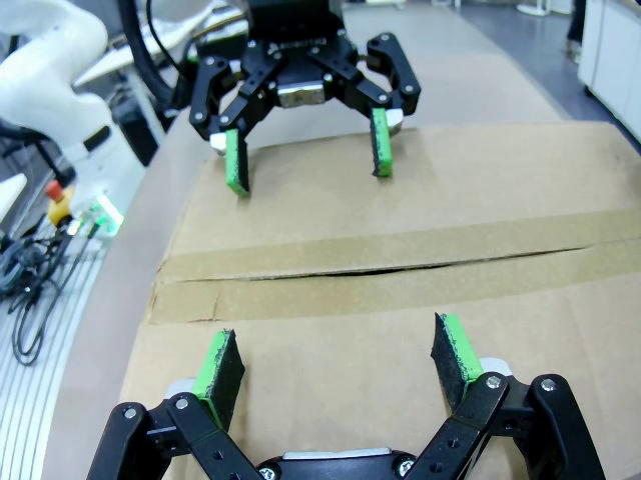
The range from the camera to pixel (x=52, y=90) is 39.6 centimetres.
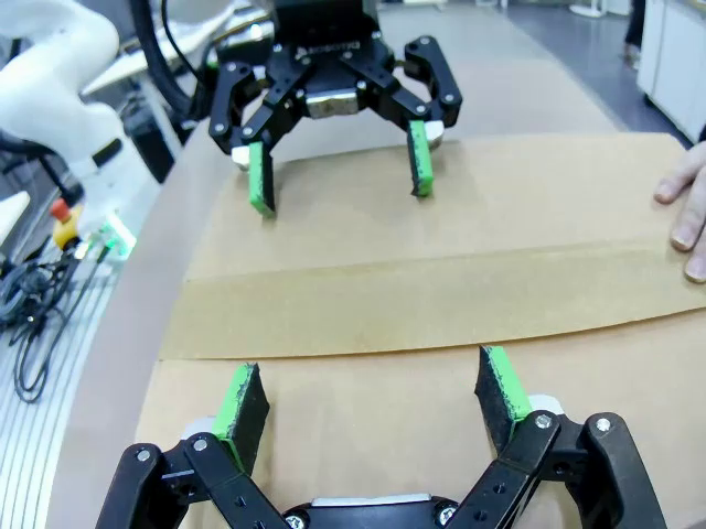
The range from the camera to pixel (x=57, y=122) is 41.3 centimetres.
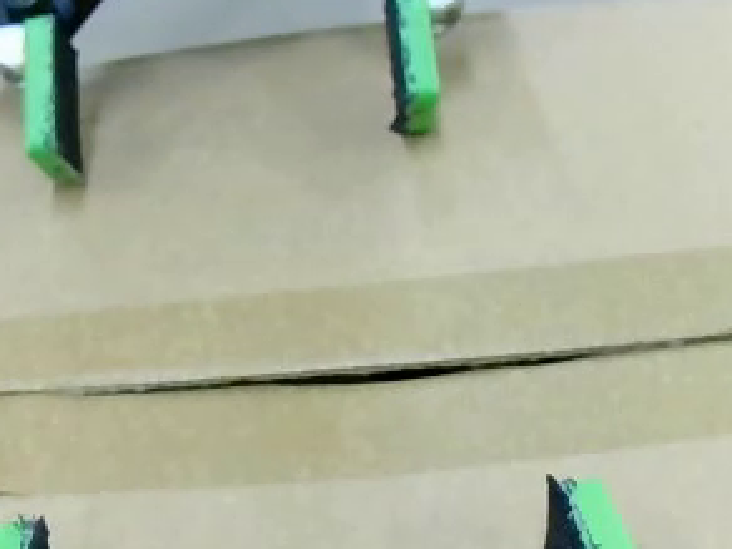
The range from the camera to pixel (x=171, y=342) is 18.7 centimetres.
